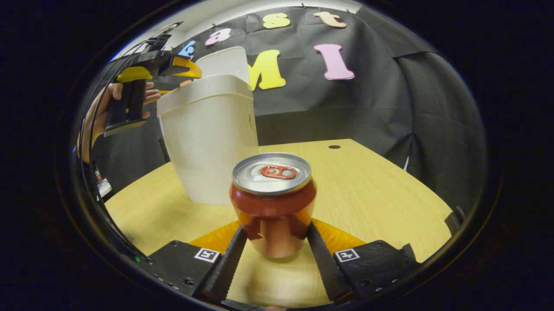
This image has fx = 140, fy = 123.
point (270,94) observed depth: 64 centimetres
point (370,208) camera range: 19 centimetres
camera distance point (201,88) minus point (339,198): -6 centimetres
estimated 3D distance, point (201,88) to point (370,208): 39 centimetres
